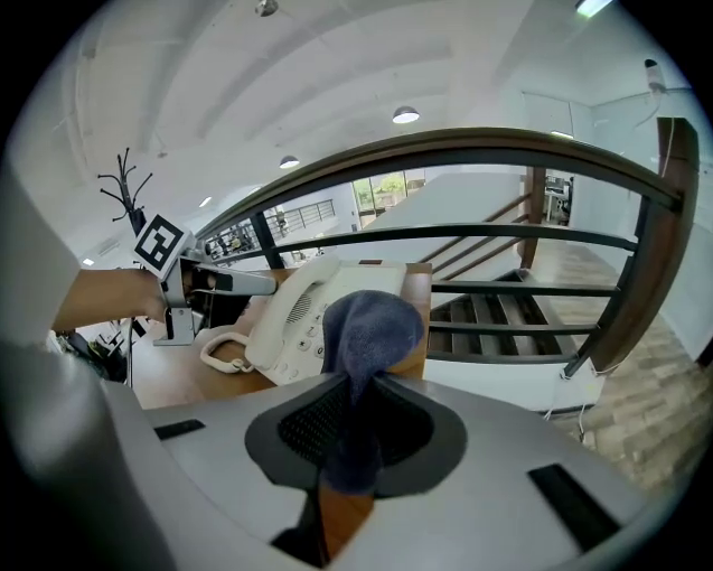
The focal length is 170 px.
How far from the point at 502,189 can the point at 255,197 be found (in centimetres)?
215.9

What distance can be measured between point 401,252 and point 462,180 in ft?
3.689

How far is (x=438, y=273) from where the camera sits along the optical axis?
2049mm

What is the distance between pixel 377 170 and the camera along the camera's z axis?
36.8 cm

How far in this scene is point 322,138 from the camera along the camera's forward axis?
5233 mm

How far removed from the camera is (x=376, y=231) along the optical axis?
47.4 cm

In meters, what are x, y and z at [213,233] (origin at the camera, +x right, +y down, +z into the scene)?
(-0.825, -0.304, 0.791)

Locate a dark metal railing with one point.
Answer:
[502, 151]

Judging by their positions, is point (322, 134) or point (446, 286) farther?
point (322, 134)

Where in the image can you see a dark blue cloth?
(367, 329)

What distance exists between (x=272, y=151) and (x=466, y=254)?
7009mm

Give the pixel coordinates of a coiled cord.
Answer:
(227, 353)

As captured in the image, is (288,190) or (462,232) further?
(288,190)

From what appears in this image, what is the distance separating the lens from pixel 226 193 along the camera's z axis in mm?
5476

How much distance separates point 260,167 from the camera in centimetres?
530.8

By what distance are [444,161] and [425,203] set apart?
5.688ft

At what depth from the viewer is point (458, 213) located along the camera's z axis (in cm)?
164.3

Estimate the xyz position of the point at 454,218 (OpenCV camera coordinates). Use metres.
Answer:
(1.108, -0.759, 1.688)

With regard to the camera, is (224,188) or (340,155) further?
(224,188)

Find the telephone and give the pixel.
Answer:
(301, 317)

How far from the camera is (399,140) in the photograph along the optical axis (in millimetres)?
305
